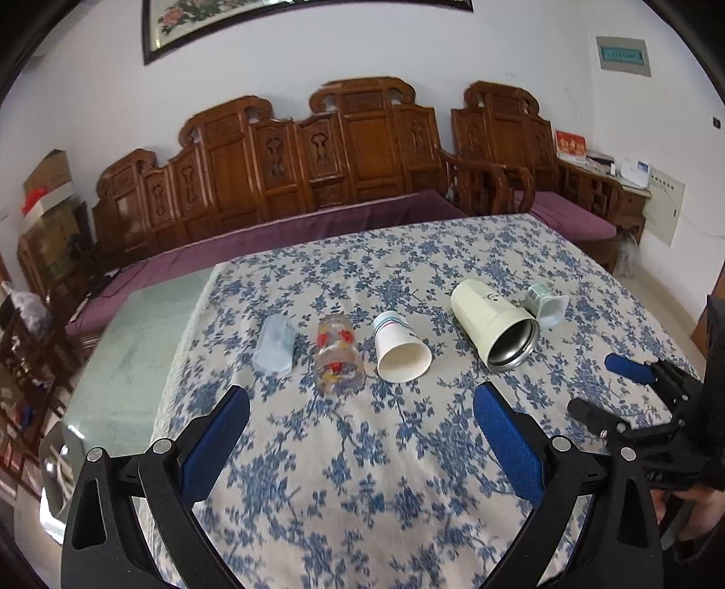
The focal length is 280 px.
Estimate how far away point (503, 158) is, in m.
1.243
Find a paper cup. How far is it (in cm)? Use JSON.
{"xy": [403, 356], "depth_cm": 34.7}
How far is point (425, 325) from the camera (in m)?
0.445
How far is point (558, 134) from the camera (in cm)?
118.0
